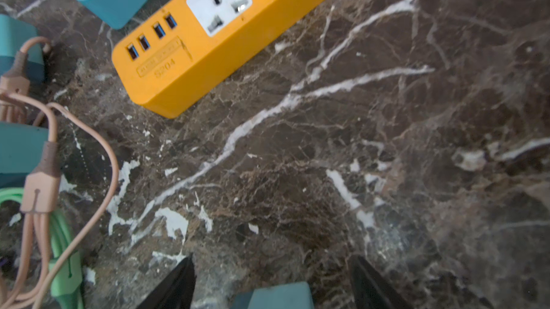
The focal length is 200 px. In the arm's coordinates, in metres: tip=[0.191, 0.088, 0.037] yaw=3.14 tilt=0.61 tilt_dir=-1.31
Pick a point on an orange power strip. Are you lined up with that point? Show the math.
Orange power strip: pixel (222, 28)
Where the gripper would land if lowered straight down: (281, 224)
Error right in the picture ~ -0.035 m
Error up in the picture ~ 0.114 m
Picture right, in the arm's axes = (cos(yaw), sin(yaw)) = (cos(3.14), sin(3.14)) = (-1.000, 0.002)
Picture up, in the arm's axes = (-sin(yaw), cos(yaw)) = (-0.002, -1.000)
Move = error right * picture right + error up * picture up = -0.035 * (-1.000, 0.002) + 0.114 * (-0.002, -1.000) = (0.035, -0.114) m
New position = tip + move = (0.191, 0.088) + (0.035, -0.114) = (0.226, -0.026) m
Length of the move = sqrt(0.035**2 + (-0.114)**2) = 0.119 m
Lined up (within 0.02 m)? 0.119 >= 0.02, so no
